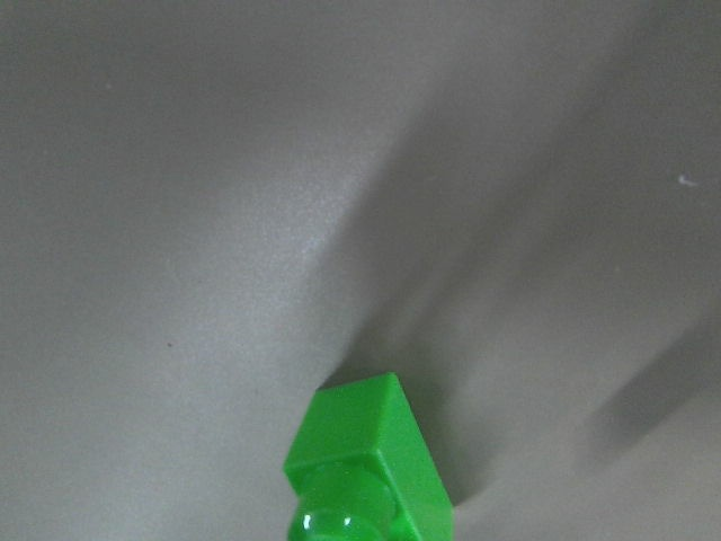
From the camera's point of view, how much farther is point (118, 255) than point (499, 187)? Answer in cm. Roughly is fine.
3 cm
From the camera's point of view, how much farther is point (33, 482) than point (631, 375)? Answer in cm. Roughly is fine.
7 cm
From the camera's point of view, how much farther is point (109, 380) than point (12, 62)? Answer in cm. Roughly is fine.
4 cm
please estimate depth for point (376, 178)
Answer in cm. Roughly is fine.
15 cm
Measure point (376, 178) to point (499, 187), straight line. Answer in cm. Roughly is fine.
3 cm
